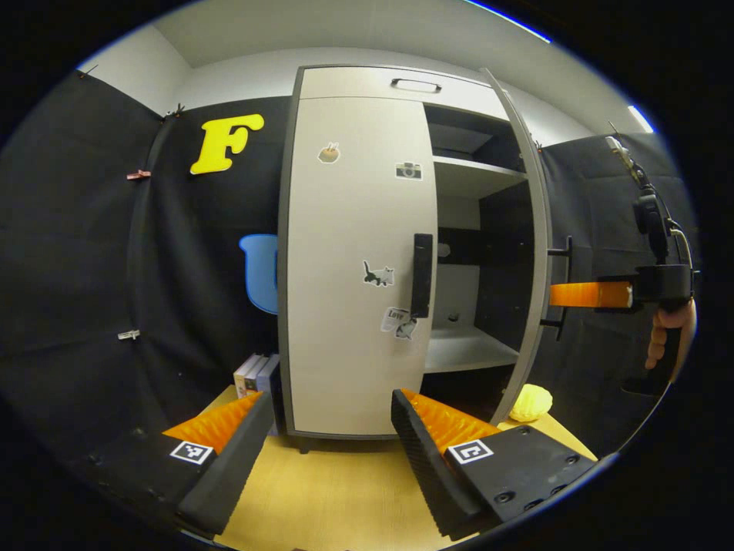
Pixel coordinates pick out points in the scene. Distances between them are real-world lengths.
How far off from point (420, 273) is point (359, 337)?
0.17m

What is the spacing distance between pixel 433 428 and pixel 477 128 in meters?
0.67

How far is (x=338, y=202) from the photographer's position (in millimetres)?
396

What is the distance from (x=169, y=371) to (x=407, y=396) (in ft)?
3.60

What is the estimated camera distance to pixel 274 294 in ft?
2.63

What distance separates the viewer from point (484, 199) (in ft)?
2.12

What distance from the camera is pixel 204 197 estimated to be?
733 mm

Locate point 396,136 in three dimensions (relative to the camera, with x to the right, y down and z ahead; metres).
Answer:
(0.065, -0.294, 0.395)

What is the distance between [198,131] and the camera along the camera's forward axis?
692mm

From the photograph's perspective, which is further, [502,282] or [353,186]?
[502,282]

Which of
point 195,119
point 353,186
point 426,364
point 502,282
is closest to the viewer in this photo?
point 353,186

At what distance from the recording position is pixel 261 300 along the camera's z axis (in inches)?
31.63

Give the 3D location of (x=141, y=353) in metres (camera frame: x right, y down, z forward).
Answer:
(-0.875, 0.356, 0.618)

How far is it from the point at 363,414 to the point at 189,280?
777 millimetres

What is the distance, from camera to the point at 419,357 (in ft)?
1.41

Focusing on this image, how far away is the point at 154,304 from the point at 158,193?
50.5 cm

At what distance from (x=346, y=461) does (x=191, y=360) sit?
0.74 m

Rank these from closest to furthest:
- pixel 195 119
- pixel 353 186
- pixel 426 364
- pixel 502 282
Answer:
pixel 353 186, pixel 426 364, pixel 502 282, pixel 195 119

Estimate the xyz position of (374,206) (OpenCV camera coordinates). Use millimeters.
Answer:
(15, -132, 401)

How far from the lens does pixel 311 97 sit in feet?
1.23

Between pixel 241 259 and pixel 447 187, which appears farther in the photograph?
pixel 241 259

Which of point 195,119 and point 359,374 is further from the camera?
point 195,119

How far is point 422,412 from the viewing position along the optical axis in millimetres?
114
